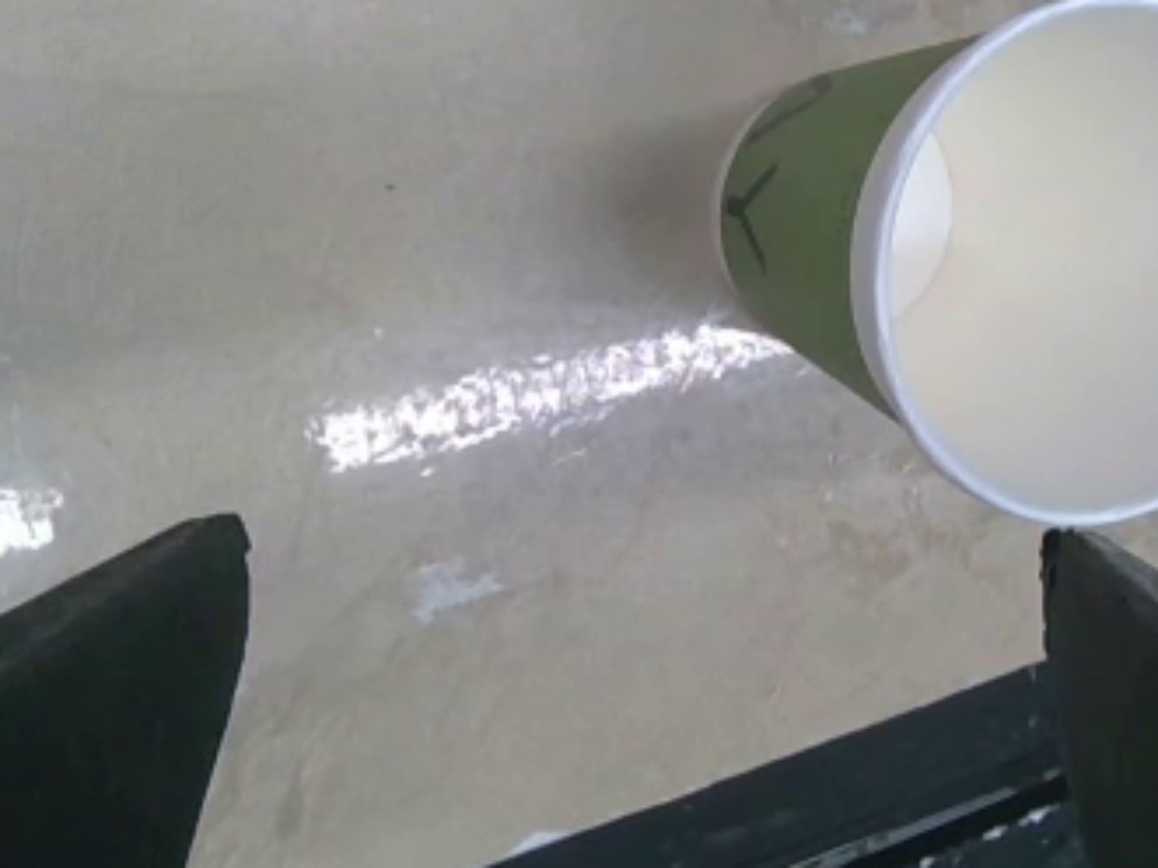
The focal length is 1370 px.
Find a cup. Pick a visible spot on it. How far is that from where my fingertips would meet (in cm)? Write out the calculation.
Where the fingertips would meet: pixel (639, 548), depth: about 14.8 cm
Cup: pixel (1047, 232), depth: about 29.2 cm
Forward = object depth - fingertip depth = 29.2 - 14.8 = 14.4 cm
Right of the fingertips: about 7.9 cm
Down from the fingertips: about -4.4 cm
Straight-line distance = sqrt(forward^2 + right^2 + down^2) = sqrt(14.4^2 + 7.9^2 + (-4.4)^2) = 17.0 cm
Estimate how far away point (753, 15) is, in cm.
30.9
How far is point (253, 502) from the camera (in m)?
0.287
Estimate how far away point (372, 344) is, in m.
0.290
